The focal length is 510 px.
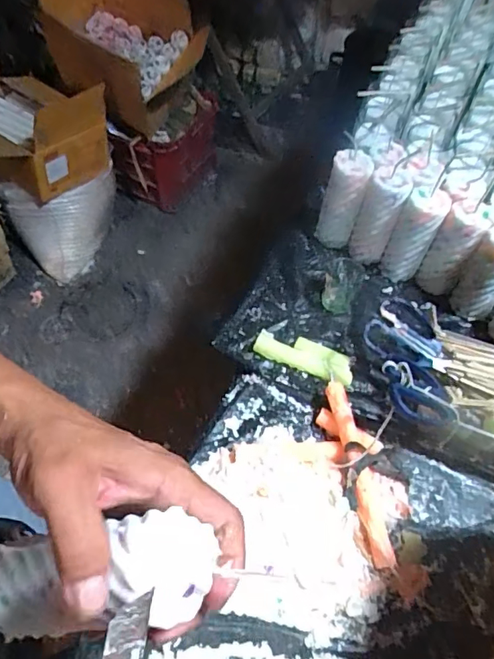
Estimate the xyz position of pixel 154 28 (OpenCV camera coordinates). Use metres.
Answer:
(-0.279, -0.907, 1.542)

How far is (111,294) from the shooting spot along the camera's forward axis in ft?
5.175

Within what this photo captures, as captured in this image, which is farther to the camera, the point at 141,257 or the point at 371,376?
the point at 141,257

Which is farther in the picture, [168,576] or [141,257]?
[141,257]

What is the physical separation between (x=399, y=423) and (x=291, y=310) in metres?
0.205

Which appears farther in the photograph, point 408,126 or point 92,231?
point 92,231

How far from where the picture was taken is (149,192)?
1.734 metres

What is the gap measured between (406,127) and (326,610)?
66.2cm

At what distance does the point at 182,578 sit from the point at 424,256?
0.584m

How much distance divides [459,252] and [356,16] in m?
2.241

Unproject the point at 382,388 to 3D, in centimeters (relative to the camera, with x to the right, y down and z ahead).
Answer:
(16.6, 7.3, 62.5)

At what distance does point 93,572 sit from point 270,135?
217.0cm

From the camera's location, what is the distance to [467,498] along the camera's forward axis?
0.552 m

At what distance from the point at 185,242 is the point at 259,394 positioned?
122.2 centimetres

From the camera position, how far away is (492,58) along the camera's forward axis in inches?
36.47

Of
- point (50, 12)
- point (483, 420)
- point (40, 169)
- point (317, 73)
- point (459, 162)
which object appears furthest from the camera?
point (317, 73)

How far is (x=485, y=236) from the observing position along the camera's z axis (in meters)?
0.625

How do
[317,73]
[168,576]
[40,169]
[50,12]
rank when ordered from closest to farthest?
1. [168,576]
2. [40,169]
3. [50,12]
4. [317,73]

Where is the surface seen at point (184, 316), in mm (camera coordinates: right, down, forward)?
(-190, -39, 1551)

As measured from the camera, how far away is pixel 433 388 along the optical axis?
540 millimetres

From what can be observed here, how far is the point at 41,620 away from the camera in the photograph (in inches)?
10.44

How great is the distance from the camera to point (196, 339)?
1535 millimetres

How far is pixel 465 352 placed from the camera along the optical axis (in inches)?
22.64
